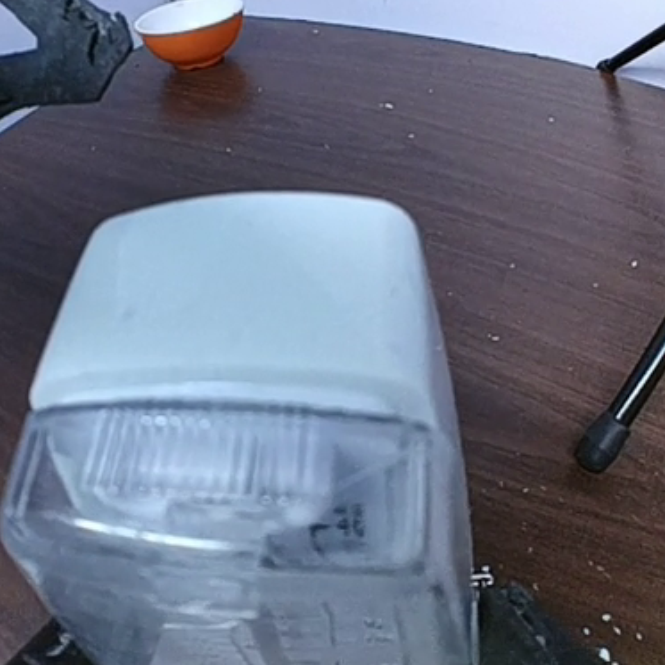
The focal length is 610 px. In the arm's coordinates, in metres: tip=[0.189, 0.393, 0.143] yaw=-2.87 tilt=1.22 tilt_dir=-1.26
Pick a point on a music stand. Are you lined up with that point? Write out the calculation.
Music stand: pixel (592, 453)
Spot straight below the gripper: (299, 621)
Error right in the image ≈ 0.114 m
Error up in the image ≈ 0.091 m
Image right, in the arm's axes = (cos(yaw), sin(yaw)) = (cos(-2.87), sin(-2.87)) = (-0.963, -0.268)
Image up, in the arm's axes = (-sin(yaw), cos(yaw)) = (0.268, -0.963)
Move = error right * image right + error up * image up = 0.114 * (-0.963, -0.268) + 0.091 * (0.268, -0.963) = (-0.085, -0.118) m
New position = tip + move = (0.189, 0.393) + (-0.085, -0.118) = (0.104, 0.275) m
Length of the move = sqrt((-0.085)^2 + (-0.118)^2) = 0.145 m
Lined up (within 0.02 m)? 0.145 >= 0.02, so no
